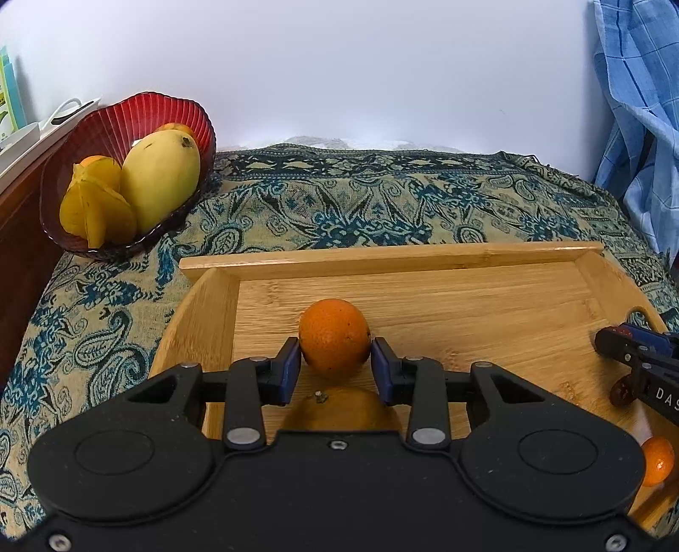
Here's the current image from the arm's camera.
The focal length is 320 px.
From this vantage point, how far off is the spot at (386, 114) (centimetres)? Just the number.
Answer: 47.0
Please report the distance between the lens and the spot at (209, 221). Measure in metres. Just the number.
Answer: 0.279
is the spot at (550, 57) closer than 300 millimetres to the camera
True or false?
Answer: false
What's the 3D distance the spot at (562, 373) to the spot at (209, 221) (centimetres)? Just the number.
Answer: 32.0
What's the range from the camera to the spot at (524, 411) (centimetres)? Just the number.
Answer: 6.2
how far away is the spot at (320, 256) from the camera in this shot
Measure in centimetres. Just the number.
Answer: 22.1
